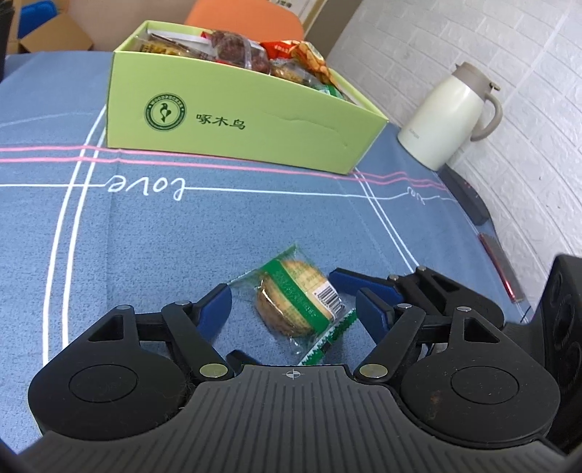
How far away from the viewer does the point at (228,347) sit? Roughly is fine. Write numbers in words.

Fourteen centimetres.

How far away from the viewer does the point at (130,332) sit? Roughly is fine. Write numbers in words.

Seven centimetres.

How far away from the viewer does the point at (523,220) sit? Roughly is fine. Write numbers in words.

Forty-four centimetres.

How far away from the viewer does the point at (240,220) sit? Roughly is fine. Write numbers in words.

Twenty-one centimetres.

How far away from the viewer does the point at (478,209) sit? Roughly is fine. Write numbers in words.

Forty-eight centimetres.

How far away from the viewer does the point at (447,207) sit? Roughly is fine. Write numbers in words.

Forty-five centimetres.

